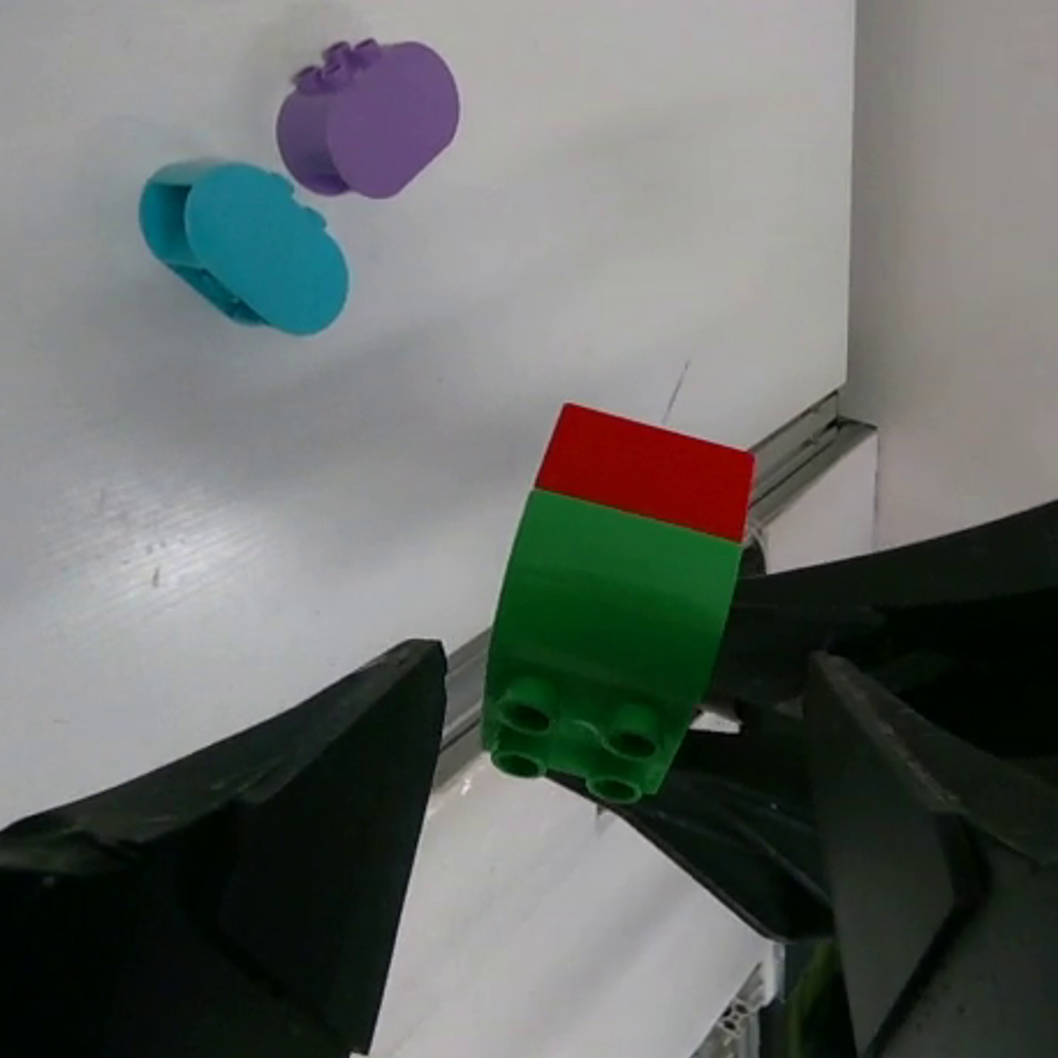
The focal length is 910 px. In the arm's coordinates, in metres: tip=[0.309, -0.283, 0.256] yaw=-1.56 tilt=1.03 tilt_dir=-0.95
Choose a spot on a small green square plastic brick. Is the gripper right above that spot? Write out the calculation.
Small green square plastic brick: pixel (612, 614)
Going straight down, the gripper lands at: (16, 447)
Offset right in the image ≈ -0.010 m (as if seen from straight overhead; perspective puts the point's pixel right of the landing spot)
Offset up in the image ≈ 0.014 m (as if seen from straight overhead; perspective puts the point's pixel below the landing spot)
Image right, in the arm's axes = (cos(yaw), sin(yaw)) = (cos(-1.56), sin(-1.56)) = (0.011, -1.000)
Image up, in the arm's axes = (-sin(yaw), cos(yaw)) = (1.000, 0.011)
Move = offset right * image right + offset up * image up = -0.010 * (0.011, -1.000) + 0.014 * (1.000, 0.011) = (0.014, 0.010) m
Target = tip + move = (0.309, -0.283) + (0.014, 0.010) = (0.323, -0.273) m
Distance to move = sqrt(0.014^2 + 0.010^2) = 0.017 m
Lined up (within 0.02 m)? 0.017 < 0.02, so yes
